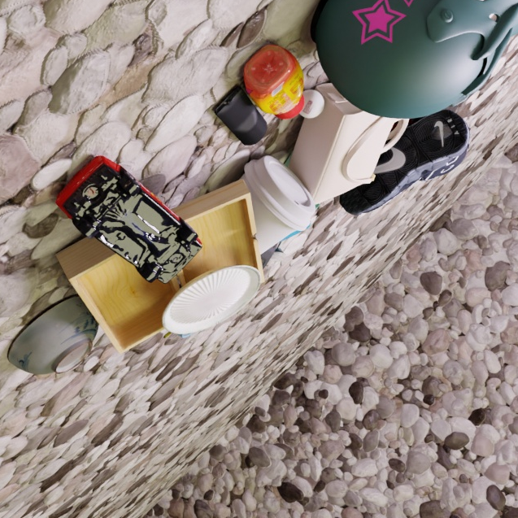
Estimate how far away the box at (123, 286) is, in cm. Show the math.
Edges: (70, 285), (250, 195)
Actual size across the line of sight: about 27.5 cm
Size in pixels = sqrt((250 - 70)^2 + (285 - 195)^2) = 201 px
Focal length: about 750 px
Distance = focal length * actual size / size in pixels = 750 * 27.5 / 201 = 102.6 cm
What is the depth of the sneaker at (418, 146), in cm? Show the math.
Edges: (339, 200), (469, 133)
Actual size across the line of sight: about 25.6 cm
Size in pixels = sqrt((469 - 339)^2 + (200 - 133)^2) = 146 px
Distance = focal length * actual size / size in pixels = 750 * 25.6 / 146 = 131.5 cm
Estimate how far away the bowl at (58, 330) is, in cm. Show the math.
Edges: (14, 366), (87, 308)
Actual size across the line of sight: about 13.4 cm
Size in pixels = sqrt((87 - 14)^2 + (366 - 308)^2) = 93 px
Distance = focal length * actual size / size in pixels = 750 * 13.4 / 93 = 108.1 cm
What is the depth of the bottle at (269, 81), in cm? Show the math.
Edges: (274, 44), (274, 115)
Actual size across the line of sight: about 9.0 cm
Size in pixels = 115 - 44 = 71 px
Distance = focal length * actual size / size in pixels = 750 * 9.0 / 71 = 95.1 cm
